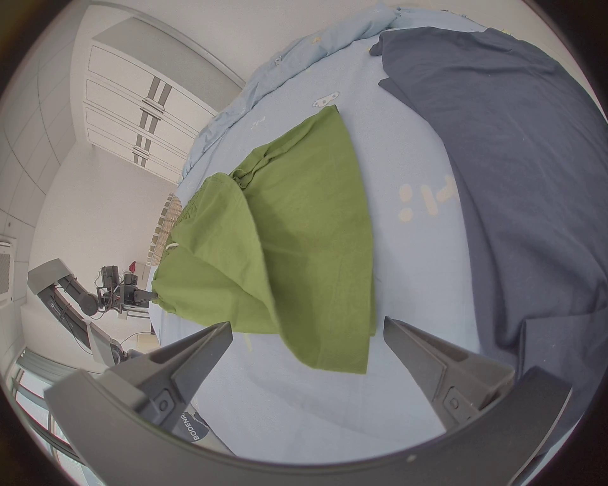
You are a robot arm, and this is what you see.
- Can you see whether point 282,201 or point 237,191 is farther from the camera? Tell me briefly.
- Point 237,191 is more distant.
- How far is point 398,122 from me, looking through this camera? Tell me briefly.
- 0.129 m or so.
- Depth reading at point 247,185? Tell me briefly.
- About 0.244 m from the camera.
- Which one is more in the foreground, point 244,208 or point 212,174? Tell me briefly.
- Point 244,208, by the look of it.
- Find the distance between point 282,201 and point 247,185. Tell me briefly.
- Around 0.101 m.
- In the actual world, point 237,191 is how far from point 212,174? Tell me briefly.
- Around 0.335 m.
- What is the distance between the camera and point 263,146? Tell me briefly.
- I'd estimate 0.233 m.
